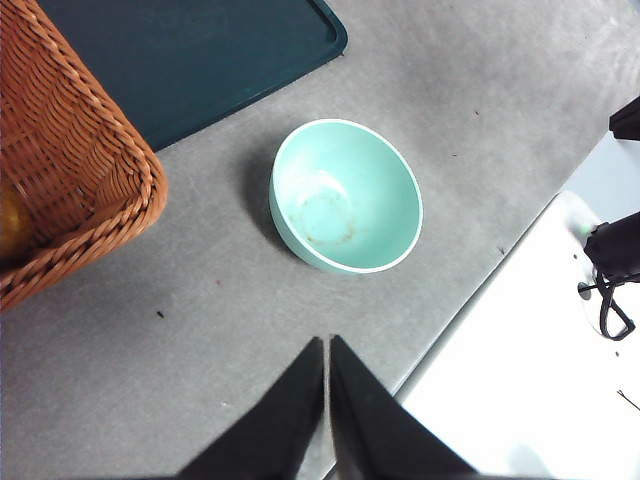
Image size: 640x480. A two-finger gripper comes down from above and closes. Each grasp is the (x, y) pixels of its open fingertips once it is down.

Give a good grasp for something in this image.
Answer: [[336, 224], [395, 299]]

